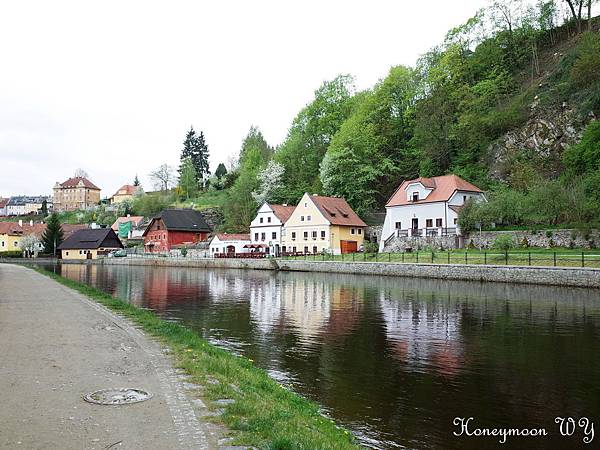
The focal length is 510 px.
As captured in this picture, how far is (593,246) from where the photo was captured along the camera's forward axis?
39.2 meters

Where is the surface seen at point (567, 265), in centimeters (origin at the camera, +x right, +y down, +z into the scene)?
(1704, 258, 3244)

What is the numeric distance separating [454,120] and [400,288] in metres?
42.2

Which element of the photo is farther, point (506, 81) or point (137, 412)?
point (506, 81)

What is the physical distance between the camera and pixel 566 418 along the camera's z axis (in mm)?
8969

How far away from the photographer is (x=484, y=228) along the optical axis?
49.5m

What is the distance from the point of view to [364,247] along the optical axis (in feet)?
187

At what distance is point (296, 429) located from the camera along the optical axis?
22.8ft

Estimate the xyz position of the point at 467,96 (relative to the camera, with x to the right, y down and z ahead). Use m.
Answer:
(21.79, -16.72, 66.25)

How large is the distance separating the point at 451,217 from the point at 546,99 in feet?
58.9

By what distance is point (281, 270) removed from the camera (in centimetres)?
5459

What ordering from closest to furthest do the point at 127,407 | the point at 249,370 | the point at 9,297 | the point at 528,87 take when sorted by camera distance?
the point at 127,407 < the point at 249,370 < the point at 9,297 < the point at 528,87

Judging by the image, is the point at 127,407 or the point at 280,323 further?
the point at 280,323

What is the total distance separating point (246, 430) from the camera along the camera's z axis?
21.6ft

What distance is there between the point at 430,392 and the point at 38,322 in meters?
11.8

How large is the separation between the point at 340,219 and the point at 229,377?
57268mm

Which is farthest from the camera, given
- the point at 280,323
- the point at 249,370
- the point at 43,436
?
the point at 280,323

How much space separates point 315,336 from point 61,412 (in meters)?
10.2

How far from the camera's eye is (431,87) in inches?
2872

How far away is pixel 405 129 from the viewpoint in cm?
7556

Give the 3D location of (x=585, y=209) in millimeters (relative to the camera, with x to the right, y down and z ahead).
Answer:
(22390, -1216, 39938)

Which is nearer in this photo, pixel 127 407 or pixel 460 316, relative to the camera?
pixel 127 407

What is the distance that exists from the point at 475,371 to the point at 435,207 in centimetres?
4487
